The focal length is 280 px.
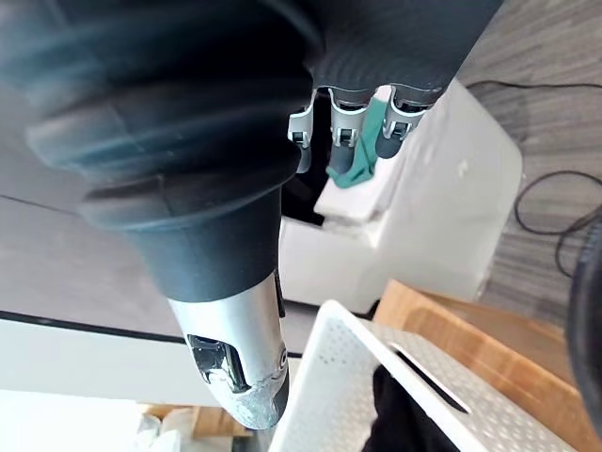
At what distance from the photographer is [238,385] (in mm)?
80

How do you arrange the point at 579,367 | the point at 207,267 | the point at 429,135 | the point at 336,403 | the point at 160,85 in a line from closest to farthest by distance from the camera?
the point at 160,85, the point at 207,267, the point at 579,367, the point at 336,403, the point at 429,135

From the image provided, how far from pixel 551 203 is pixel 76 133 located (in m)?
0.93

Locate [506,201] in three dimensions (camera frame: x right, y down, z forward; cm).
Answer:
(56.1, -9.3, 74.6)

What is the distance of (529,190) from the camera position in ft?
2.47

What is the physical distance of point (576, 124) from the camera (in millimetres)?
680

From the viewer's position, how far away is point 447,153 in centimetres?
65.0

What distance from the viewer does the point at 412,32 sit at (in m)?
0.06

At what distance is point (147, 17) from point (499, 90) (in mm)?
1218

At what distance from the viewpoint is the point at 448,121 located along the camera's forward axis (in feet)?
2.10

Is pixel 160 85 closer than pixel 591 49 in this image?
Yes

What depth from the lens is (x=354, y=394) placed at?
359 mm

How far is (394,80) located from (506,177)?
83.9cm

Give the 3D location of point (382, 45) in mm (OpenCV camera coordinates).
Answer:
(21, -46, 68)

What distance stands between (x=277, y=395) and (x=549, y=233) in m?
0.85

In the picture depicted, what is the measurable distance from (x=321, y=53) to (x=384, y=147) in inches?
5.20

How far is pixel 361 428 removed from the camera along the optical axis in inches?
14.42

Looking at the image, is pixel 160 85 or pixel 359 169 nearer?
pixel 160 85

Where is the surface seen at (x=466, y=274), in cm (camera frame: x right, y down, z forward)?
(44.8, 9.7, 73.7)

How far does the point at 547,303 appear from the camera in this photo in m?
0.64

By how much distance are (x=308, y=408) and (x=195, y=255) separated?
13.95 inches

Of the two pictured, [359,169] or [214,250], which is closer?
[214,250]

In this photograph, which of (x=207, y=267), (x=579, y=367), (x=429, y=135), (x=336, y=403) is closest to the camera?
(x=207, y=267)
